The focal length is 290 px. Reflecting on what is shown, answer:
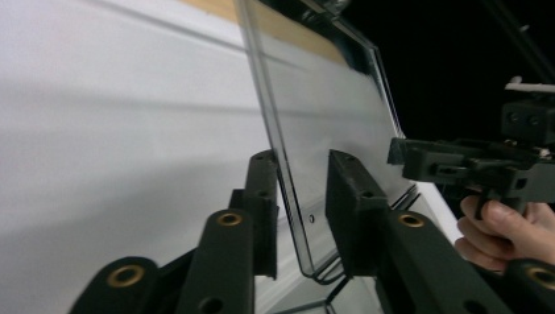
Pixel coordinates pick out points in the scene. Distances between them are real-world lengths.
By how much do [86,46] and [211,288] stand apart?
0.13 metres

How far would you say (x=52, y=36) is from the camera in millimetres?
117

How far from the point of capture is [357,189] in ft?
0.26

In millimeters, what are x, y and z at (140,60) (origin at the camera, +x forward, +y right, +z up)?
(146, -70, 50)

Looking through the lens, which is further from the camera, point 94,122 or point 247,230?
point 94,122

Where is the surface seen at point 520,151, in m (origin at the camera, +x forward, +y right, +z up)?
(0.230, 0.196, 0.005)

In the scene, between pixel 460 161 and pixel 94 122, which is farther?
pixel 460 161

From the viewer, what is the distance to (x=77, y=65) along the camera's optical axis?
0.389 ft

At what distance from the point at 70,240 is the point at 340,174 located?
0.09 meters

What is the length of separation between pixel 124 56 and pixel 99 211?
81 mm

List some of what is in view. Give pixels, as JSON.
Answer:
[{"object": "lid", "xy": [327, 110]}]

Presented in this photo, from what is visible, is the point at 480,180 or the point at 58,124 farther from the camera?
the point at 480,180

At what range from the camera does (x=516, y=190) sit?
198 millimetres

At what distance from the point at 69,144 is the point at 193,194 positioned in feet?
0.17

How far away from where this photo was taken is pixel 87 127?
0.358 ft

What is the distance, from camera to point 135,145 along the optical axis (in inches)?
4.74

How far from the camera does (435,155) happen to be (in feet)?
0.70

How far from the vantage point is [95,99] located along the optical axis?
11.7cm
